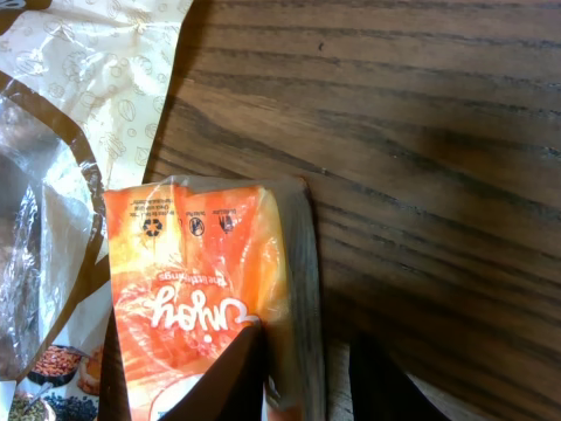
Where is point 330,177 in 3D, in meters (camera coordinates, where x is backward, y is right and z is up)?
(-0.101, 0.013, 0.009)

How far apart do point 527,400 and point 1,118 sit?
0.16 metres

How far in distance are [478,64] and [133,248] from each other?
9.6 centimetres

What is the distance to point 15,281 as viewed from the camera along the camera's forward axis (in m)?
0.13

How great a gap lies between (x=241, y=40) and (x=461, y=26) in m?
0.06

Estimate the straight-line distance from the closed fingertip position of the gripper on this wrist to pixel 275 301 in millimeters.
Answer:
16

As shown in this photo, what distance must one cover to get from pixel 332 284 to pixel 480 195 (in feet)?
0.14

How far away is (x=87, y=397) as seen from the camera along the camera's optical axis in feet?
0.44

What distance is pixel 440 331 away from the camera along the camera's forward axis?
0.09 metres

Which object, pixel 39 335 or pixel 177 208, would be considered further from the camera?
pixel 39 335

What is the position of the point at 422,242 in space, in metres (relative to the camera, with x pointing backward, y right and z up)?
(-0.091, 0.035, -0.008)

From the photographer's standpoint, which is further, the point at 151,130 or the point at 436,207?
the point at 151,130

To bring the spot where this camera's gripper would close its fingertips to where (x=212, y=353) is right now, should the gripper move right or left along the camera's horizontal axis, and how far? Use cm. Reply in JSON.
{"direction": "left", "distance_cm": 2.5}

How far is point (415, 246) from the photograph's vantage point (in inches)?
3.63

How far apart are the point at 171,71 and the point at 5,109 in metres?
0.05

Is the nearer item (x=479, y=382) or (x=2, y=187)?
(x=479, y=382)

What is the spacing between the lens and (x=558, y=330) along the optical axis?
0.261 feet

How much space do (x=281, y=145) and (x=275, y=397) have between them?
6.5cm

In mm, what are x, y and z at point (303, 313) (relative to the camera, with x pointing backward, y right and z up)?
(-96, 6, -26)

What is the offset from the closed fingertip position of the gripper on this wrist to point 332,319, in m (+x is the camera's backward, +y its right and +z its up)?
(-0.010, 0.007, 0.004)

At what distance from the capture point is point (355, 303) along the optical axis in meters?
0.10

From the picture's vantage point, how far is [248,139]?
11.1 cm

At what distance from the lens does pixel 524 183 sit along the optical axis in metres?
0.08

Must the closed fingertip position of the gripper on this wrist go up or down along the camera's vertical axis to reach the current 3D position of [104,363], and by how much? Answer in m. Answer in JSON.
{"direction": "down", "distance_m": 0.023}

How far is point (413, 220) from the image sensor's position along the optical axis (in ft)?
0.30
